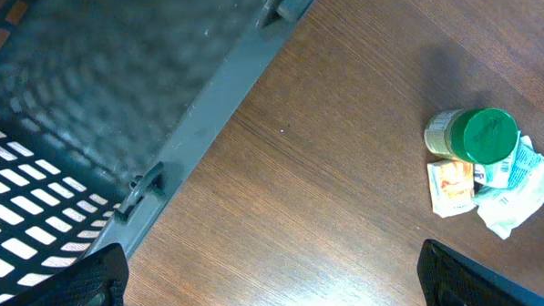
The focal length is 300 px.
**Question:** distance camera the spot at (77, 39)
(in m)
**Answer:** 0.353m

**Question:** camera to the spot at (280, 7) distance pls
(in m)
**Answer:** 0.125m

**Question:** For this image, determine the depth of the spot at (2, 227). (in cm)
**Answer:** 24.1cm

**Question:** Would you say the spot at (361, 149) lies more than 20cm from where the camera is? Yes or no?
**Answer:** yes

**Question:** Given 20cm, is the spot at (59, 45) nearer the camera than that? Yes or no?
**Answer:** no

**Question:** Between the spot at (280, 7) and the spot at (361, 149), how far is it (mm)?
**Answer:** 320mm

